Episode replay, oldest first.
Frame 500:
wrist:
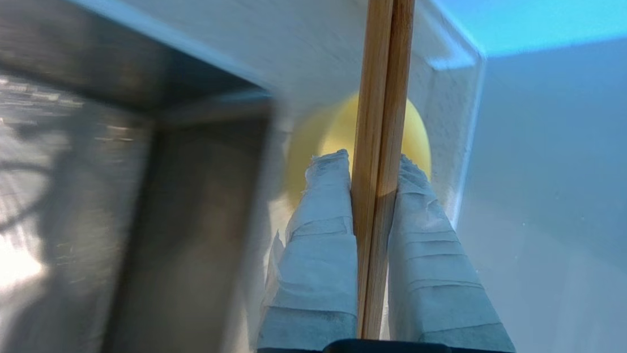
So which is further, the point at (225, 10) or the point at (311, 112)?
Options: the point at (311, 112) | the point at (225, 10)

the point at (311, 112)

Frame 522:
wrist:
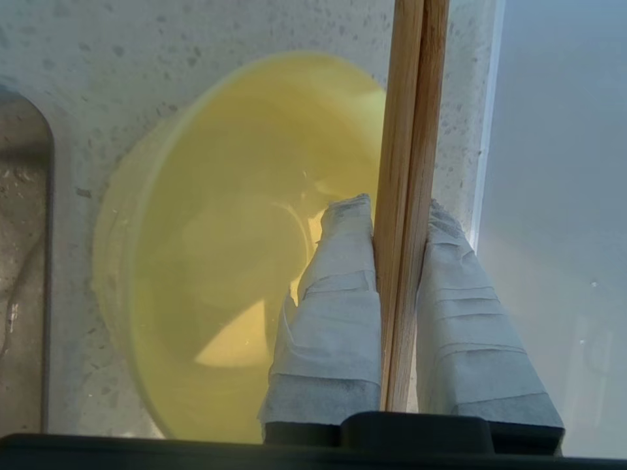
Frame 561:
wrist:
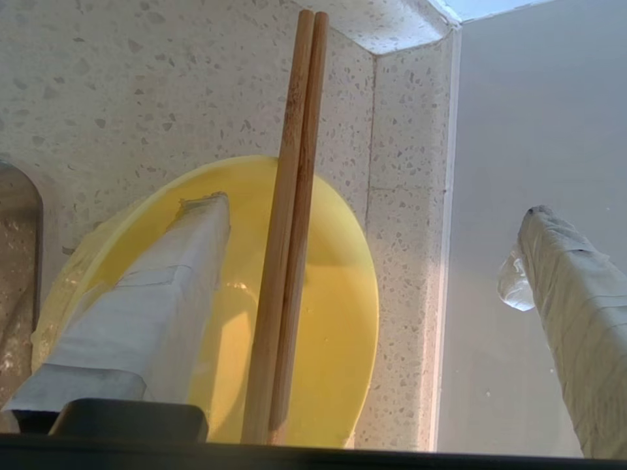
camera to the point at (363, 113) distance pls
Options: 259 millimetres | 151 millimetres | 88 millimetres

259 millimetres

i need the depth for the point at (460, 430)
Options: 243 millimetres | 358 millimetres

243 millimetres

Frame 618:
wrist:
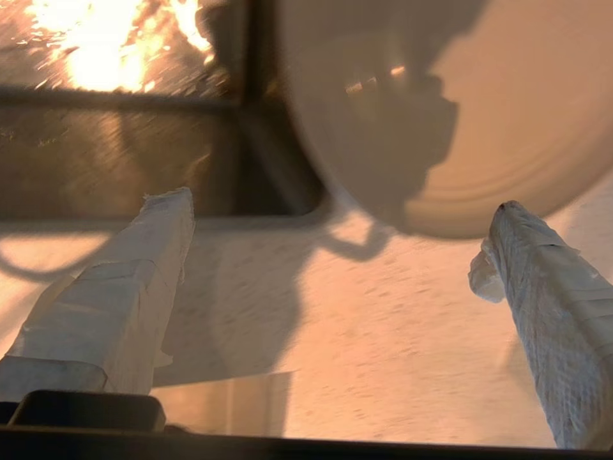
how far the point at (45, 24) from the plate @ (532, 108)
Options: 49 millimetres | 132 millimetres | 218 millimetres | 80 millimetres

218 millimetres

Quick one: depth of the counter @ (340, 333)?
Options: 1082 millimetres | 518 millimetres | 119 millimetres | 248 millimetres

248 millimetres

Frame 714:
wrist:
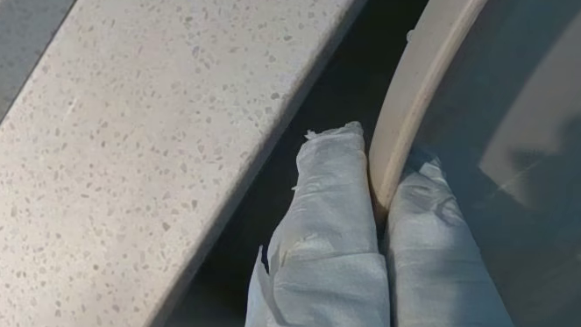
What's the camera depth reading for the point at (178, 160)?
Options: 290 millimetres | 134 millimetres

290 millimetres

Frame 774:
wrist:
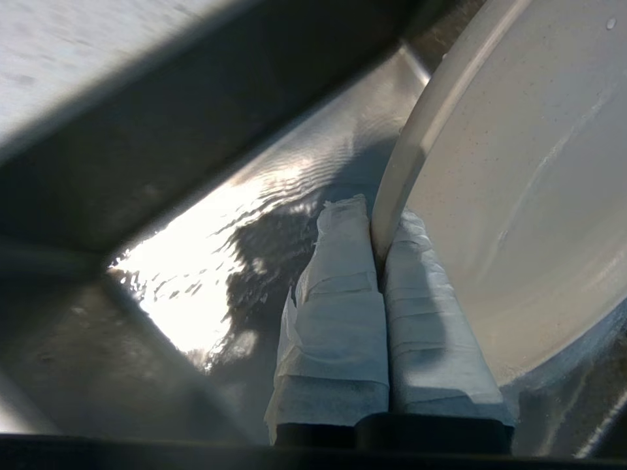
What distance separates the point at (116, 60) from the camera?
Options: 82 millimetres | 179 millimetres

179 millimetres

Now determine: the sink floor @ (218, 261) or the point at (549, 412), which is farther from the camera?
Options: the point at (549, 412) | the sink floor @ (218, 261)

the point at (549, 412)

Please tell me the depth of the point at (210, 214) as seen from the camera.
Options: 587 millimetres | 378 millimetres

378 millimetres

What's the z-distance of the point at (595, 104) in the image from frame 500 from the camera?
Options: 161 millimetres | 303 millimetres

303 millimetres

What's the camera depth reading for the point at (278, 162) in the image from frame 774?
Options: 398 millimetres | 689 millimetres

398 millimetres

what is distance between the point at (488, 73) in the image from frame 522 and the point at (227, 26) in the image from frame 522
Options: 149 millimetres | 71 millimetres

149 millimetres

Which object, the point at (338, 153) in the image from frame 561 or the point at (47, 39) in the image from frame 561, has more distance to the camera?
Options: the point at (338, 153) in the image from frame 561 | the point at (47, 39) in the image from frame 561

the point at (338, 153) in the image from frame 561

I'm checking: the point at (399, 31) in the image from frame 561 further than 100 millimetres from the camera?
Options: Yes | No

Yes

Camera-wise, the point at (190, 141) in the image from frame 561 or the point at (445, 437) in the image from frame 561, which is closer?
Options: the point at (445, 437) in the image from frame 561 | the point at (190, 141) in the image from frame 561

the point at (190, 141) in the image from frame 561

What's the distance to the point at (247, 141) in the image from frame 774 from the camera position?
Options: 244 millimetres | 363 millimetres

363 millimetres

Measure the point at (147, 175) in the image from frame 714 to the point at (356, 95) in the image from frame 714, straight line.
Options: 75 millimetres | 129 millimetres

129 millimetres

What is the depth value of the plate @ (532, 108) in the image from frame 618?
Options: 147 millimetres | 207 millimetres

207 millimetres

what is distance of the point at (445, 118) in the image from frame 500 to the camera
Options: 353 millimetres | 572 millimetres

353 millimetres

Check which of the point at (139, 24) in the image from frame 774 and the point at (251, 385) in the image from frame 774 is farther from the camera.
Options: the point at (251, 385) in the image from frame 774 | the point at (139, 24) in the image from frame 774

the point at (251, 385) in the image from frame 774

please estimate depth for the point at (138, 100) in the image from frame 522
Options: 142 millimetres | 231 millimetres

142 millimetres

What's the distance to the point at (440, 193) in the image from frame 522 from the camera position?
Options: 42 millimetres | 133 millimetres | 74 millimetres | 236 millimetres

236 millimetres

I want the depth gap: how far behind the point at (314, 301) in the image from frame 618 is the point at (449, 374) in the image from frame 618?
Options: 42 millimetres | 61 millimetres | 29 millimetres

61 millimetres

